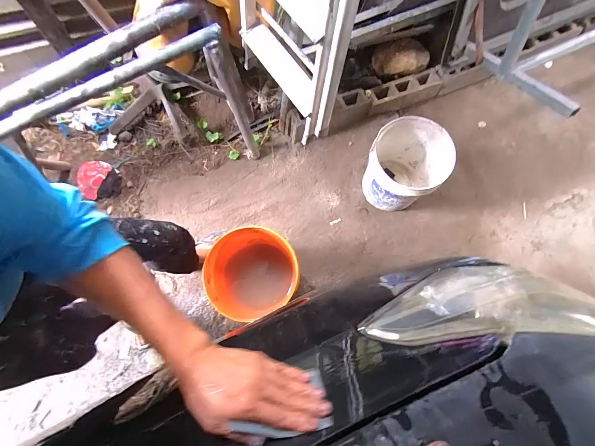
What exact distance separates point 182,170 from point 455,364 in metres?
1.287

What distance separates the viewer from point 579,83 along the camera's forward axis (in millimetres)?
1629

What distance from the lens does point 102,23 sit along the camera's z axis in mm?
1066

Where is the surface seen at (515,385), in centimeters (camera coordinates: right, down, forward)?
(26.6, 19.8, 35.4)

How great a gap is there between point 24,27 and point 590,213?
103.97 inches

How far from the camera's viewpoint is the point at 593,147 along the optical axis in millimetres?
1406

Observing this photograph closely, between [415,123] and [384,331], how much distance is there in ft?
3.076

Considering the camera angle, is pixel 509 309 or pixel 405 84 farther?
pixel 405 84

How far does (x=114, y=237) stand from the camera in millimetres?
367

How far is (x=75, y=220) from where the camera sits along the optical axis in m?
0.328

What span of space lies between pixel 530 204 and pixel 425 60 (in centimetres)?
85.2

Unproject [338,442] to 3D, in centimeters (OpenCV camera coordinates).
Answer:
(4.3, 23.4, 31.0)

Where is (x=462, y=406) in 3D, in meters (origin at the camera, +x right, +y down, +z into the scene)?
(0.189, 0.210, 0.333)

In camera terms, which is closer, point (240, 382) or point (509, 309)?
point (240, 382)

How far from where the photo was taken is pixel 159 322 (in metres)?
0.350

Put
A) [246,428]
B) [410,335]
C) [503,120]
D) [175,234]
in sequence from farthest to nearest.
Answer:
[503,120] → [175,234] → [410,335] → [246,428]

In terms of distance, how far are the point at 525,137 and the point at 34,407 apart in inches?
98.70

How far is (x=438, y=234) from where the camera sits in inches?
51.28

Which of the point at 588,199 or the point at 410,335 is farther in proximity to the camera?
the point at 588,199

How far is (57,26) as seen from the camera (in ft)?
4.161

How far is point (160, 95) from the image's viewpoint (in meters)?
1.419

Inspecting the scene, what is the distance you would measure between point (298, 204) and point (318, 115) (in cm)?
53.4

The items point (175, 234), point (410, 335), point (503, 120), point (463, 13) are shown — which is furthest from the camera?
point (503, 120)
